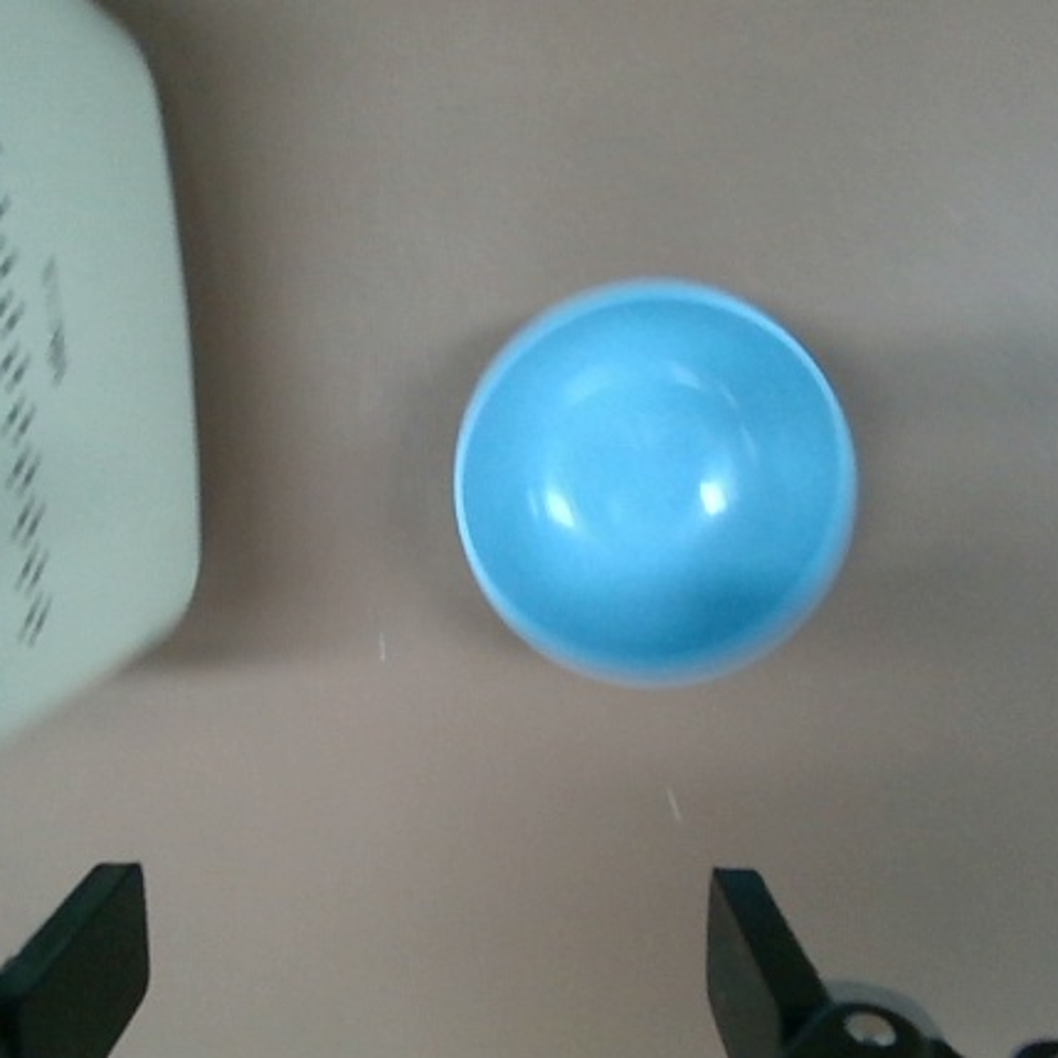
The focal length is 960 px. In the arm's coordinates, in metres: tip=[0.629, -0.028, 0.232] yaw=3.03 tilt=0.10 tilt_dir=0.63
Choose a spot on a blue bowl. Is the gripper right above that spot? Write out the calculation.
Blue bowl: at (657, 464)
Spot straight below the gripper: (503, 625)
Error right in the image ≈ 0.061 m
Error up in the image ≈ 0.066 m
Image right, in the arm's axes = (cos(yaw), sin(yaw)) = (cos(3.03), sin(3.03)) = (-0.994, 0.111)
Image up, in the arm's axes = (-sin(yaw), cos(yaw)) = (-0.111, -0.994)
Move = error right × image right + error up × image up = 0.061 × (-0.994, 0.111) + 0.066 × (-0.111, -0.994) = (-0.068, -0.059) m
New position = tip + move = (0.629, -0.028) + (-0.068, -0.059) = (0.561, -0.087) m
Distance to move = √((-0.068)² + (-0.059)²) = 0.090 m
Lined up (within 0.02 m)? 0.090 ≥ 0.02, so no
